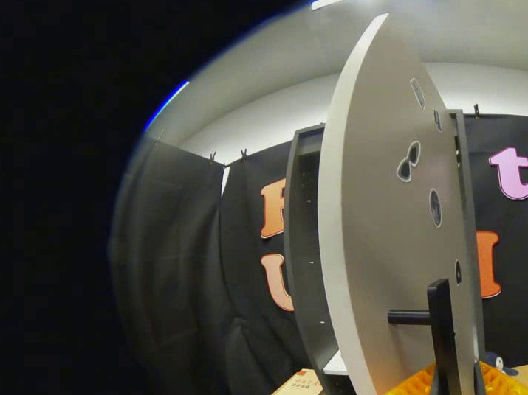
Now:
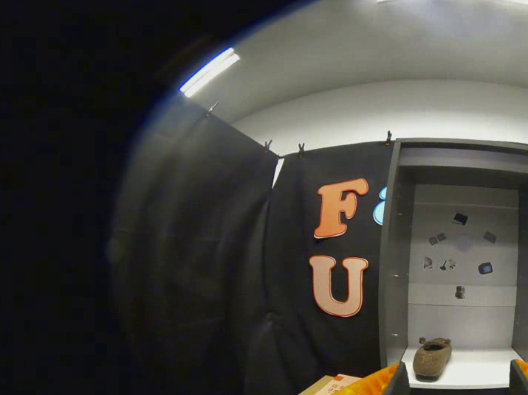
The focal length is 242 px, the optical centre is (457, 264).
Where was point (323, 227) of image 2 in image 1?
[268, 226]
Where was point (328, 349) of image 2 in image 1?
[293, 346]
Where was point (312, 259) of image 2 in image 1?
[263, 259]
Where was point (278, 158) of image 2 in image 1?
[224, 167]
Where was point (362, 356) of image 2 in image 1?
hidden
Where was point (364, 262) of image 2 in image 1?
hidden
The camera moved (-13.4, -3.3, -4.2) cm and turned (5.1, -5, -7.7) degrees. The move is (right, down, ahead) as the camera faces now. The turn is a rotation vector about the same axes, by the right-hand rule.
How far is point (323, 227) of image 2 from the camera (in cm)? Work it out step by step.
Same point in image 1: (268, 226)
Lens distortion: too large to triangulate
Depth by eye ≈ 92.6 cm
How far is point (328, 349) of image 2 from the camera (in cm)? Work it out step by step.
Same point in image 1: (293, 346)
Lens distortion: too large to triangulate
Depth by eye ≈ 90.2 cm
